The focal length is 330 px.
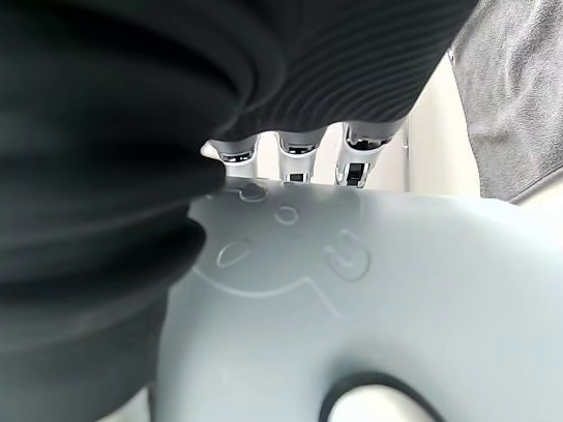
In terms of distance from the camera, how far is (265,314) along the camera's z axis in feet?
0.270

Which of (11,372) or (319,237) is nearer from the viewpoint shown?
(11,372)

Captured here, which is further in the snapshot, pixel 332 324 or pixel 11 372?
pixel 332 324

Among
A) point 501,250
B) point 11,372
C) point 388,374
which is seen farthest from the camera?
point 501,250

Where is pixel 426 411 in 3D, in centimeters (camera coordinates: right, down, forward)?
(3.1, 4.2, 7.0)

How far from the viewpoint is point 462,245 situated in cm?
9.9

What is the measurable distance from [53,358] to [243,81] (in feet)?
0.214

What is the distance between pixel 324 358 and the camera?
0.251 feet

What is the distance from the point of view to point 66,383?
0.198 ft

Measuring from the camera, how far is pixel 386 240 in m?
0.098

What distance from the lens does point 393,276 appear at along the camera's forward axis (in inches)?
3.67

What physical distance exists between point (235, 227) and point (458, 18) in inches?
2.87

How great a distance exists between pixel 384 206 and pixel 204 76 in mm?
70

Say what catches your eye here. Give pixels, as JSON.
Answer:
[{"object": "mug", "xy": [380, 266]}]

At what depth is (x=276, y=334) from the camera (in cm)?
7.9

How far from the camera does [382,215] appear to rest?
0.103 metres

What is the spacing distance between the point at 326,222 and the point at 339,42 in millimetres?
48

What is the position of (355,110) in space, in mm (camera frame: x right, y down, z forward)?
(21, -29, 95)
